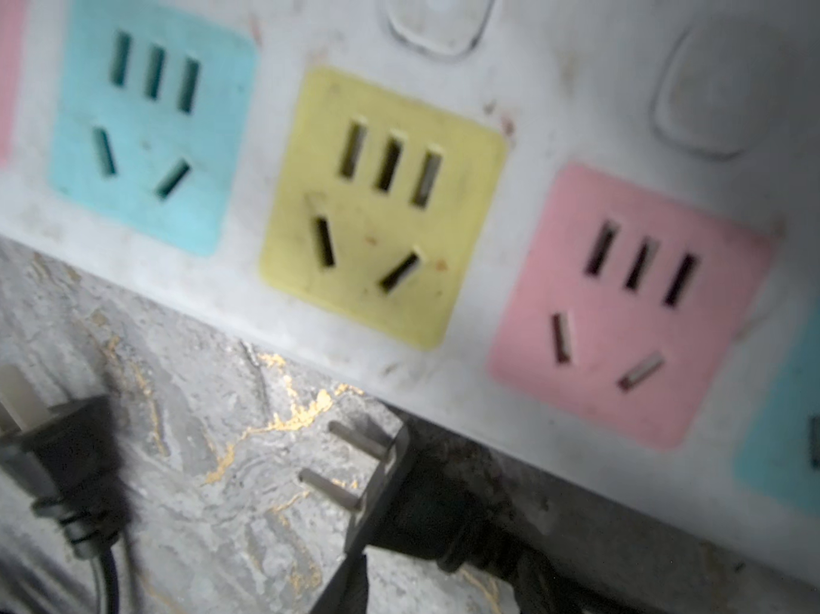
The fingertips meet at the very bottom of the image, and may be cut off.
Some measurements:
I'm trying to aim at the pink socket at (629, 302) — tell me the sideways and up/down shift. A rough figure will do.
Right 3 centimeters, up 7 centimeters.
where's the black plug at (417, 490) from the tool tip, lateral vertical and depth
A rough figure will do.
Left 1 centimeter, up 2 centimeters, forward 1 centimeter.
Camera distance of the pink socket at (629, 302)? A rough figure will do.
6 centimeters.
